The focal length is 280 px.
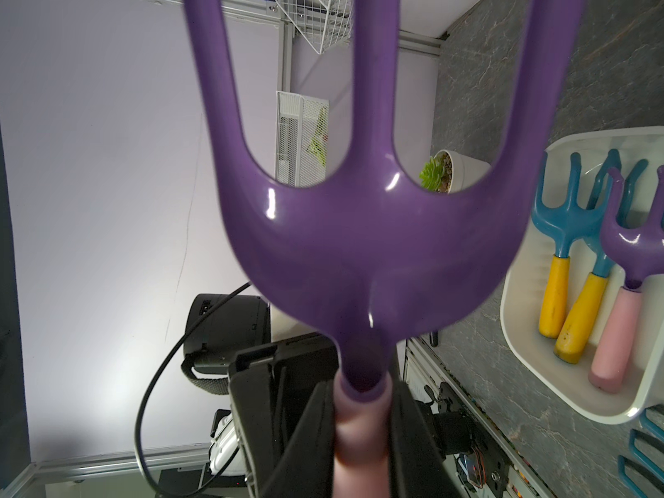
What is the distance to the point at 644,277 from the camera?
0.23 m

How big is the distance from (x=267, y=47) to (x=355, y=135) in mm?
726

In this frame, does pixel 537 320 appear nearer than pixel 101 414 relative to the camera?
Yes

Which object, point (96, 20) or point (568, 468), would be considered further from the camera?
point (96, 20)

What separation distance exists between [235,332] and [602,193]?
15.40 inches

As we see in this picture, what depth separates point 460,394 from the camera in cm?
54.0

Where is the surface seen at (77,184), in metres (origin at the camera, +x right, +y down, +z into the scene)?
(-0.556, -0.133, 0.667)

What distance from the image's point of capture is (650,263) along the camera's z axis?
225 mm

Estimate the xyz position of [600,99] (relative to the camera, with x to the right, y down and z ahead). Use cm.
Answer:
(31.0, -16.1, 29.0)

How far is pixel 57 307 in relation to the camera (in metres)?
0.70

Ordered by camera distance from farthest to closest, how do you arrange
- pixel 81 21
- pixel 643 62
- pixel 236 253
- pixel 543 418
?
pixel 81 21 → pixel 543 418 → pixel 643 62 → pixel 236 253

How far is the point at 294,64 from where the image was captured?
0.65 m

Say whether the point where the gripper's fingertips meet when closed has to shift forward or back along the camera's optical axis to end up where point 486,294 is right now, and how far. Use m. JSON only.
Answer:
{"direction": "back", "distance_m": 0.027}

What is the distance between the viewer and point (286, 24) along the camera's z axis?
2.040 ft

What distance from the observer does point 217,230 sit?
0.70m

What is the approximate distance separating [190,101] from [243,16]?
0.691 feet

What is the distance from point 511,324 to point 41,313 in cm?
96.0

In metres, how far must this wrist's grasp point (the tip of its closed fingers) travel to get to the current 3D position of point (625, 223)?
0.34

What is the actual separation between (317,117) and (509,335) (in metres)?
0.48

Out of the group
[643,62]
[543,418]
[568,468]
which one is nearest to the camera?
[643,62]

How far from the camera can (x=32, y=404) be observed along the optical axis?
736 mm

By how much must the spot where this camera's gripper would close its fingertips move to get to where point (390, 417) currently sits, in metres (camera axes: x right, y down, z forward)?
(0.007, -0.004, -0.016)

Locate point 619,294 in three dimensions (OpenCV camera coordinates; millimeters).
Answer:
(281, 41, 248)

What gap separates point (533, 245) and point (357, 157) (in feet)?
1.20

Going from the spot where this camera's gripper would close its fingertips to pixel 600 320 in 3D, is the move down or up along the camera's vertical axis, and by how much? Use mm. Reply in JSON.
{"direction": "down", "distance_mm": 26}

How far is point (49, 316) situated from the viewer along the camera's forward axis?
2.316ft
